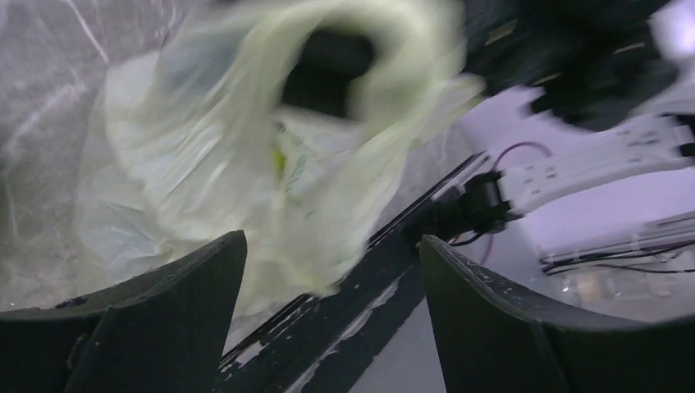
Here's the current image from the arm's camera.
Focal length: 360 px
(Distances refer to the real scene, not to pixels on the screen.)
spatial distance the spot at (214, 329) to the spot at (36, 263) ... 0.281 m
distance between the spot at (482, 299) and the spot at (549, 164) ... 0.452 m
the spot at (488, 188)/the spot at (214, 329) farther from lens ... The spot at (488, 188)
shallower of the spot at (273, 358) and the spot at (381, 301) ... The spot at (273, 358)
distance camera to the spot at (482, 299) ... 0.082 m
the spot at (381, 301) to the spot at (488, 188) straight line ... 0.227 m
